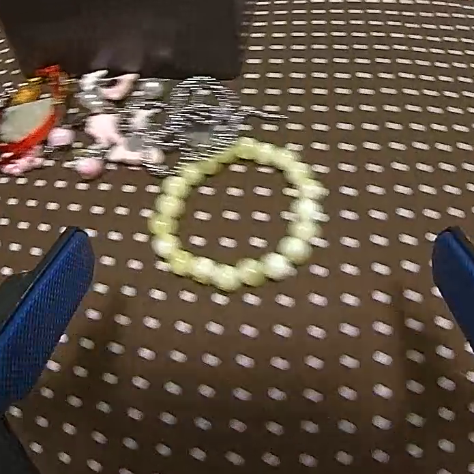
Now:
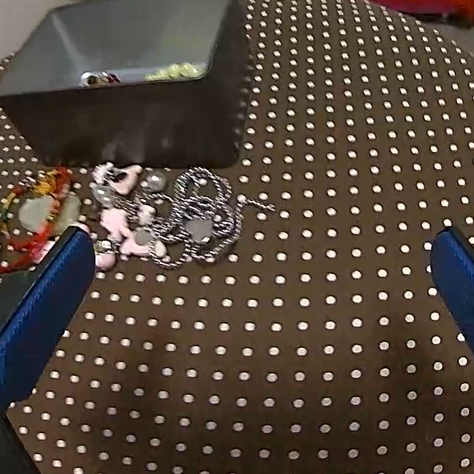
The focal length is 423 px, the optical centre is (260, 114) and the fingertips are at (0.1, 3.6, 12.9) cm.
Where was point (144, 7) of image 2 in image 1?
out of view
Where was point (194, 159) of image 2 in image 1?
[195, 69]
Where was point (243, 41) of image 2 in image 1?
out of view
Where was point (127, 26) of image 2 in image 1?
out of view
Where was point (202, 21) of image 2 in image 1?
out of view
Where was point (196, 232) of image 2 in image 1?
[194, 140]
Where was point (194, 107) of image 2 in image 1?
[199, 14]
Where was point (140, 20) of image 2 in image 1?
out of view
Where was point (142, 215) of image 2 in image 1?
[135, 120]
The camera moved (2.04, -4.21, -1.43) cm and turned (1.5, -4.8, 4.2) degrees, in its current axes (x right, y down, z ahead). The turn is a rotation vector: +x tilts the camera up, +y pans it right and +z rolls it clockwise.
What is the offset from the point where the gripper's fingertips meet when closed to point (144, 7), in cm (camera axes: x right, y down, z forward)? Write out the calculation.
Match in image 1: out of view, so can't triangulate
Depth by eye ~ 27.1 cm
Right of the camera ~ -7.8 cm
Down from the camera ~ -7.2 cm
Offset = (right, down, depth) - fingertips = (-7.8, -7.2, 27.1) - (0.1, 3.6, 12.9) = (-7.9, -10.8, 14.2) cm
Between the fingers? no
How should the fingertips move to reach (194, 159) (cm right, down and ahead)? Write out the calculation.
Match in image 1: (195, 69)
Lens distortion: small
Without the rotation = (195, 69) rotated by (-1.5, 4.8, -4.2) degrees = (228, 84)
Parallax in y = 84 - 159 = -75 px
Pixels from centre = 84 - 114 = -30 px
Depth = (focal length * move down - pixels from centre * move ahead) / parallax = (423 * (-4.21) - (-30) * (-1.43)) / (-75) = (-1780.83 - 42.9) / (-75) = -1823.73 / (-75) = 24.3 cm
Right of the camera = (x - centre x) * depth / focal length = (194 - 260) * 24.3 / 423 = -3.8 cm
Down from the camera = (y - centre y) * depth / focal length = (159 - 114) * 24.3 / 423 = 2.6 cm
Offset = (right, down, depth) - fingertips = (-3.8, 2.6, 24.3) - (0.1, 3.6, 12.9) = (-3.9, -1.0, 11.4) cm
Between the fingers? no
